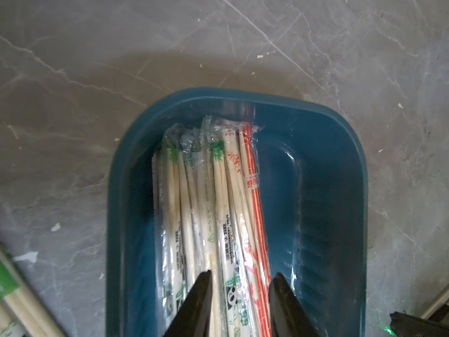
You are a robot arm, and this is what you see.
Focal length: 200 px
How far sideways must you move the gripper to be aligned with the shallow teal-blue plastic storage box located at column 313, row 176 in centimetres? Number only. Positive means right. +6.9
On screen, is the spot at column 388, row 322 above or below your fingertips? below
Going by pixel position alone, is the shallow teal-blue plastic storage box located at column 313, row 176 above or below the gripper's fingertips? above
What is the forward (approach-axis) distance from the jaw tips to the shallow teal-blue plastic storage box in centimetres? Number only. 9.6
